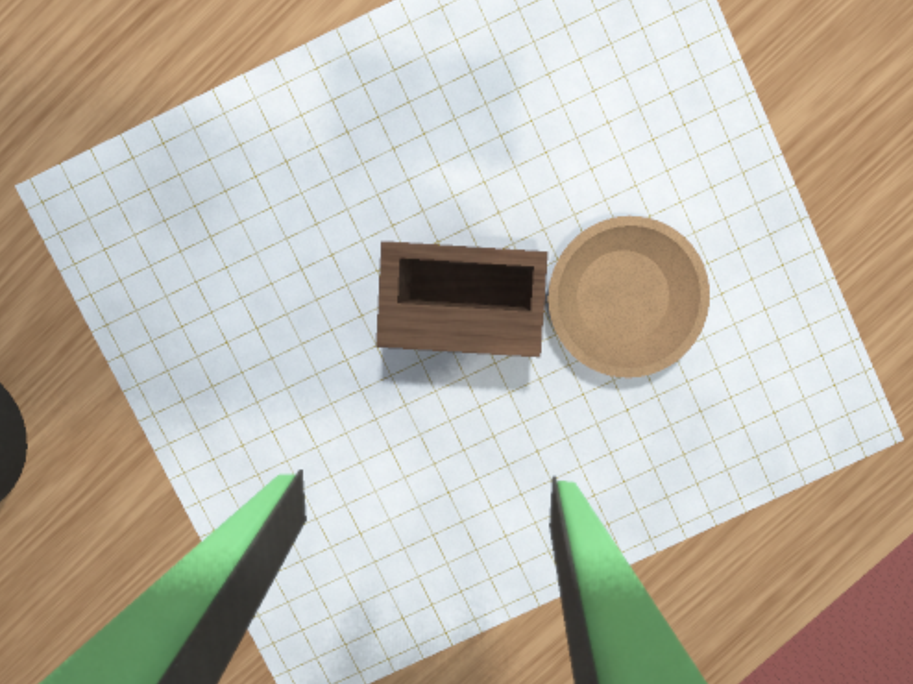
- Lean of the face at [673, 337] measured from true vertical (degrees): 44
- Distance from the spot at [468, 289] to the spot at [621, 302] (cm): 8.1
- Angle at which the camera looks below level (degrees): 82
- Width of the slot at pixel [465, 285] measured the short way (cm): 2.1
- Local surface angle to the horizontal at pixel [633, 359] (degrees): 45
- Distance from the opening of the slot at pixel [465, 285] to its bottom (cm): 3.9
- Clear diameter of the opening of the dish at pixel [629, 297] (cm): 7.2
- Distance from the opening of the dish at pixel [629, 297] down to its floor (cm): 1.2
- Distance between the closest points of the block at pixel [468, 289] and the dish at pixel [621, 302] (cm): 0.4
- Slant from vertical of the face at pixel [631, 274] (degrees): 90
